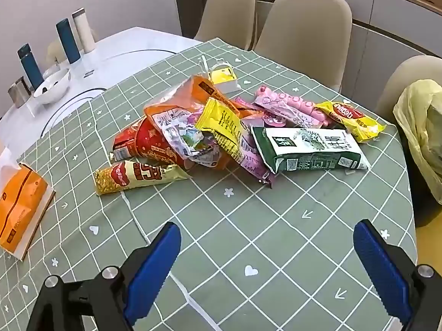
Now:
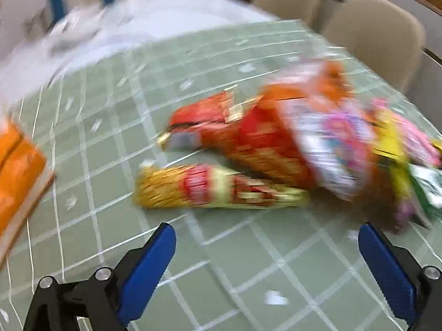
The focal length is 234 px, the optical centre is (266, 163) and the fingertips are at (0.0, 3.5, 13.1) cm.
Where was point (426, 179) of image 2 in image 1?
[288, 137]
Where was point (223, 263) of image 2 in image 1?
[142, 219]
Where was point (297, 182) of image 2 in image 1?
[176, 161]
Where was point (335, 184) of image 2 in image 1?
[188, 156]
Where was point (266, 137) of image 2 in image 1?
[153, 138]
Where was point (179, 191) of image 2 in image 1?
[111, 179]
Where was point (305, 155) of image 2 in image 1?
[169, 143]
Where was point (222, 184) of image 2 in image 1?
[129, 169]
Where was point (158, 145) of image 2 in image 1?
[111, 159]
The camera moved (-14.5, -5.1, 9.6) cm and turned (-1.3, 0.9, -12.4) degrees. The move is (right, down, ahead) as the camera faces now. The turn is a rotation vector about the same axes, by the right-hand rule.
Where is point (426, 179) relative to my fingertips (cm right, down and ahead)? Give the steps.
In image 1: (288, 137)
Lens distortion: too large to triangulate
Depth ~ 20.7 cm
Right of the camera ~ 17.2 cm
Down from the camera ~ 1.8 cm
From the fingertips = (right, down, depth) - fingertips = (17.2, 1.8, 20.7) - (0.0, 3.5, 13.1) = (17.2, -1.7, 7.6) cm
Between the fingers? no
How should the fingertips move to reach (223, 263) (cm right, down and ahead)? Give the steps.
In image 1: (142, 219)
Lens distortion: too large to triangulate
Depth ~ 17.8 cm
Right of the camera ~ -3.5 cm
Down from the camera ~ 8.3 cm
From the fingertips = (right, down, depth) - fingertips = (-3.5, 8.3, 17.8) - (0.0, 3.5, 13.1) = (-3.5, 4.8, 4.7) cm
Between the fingers? no
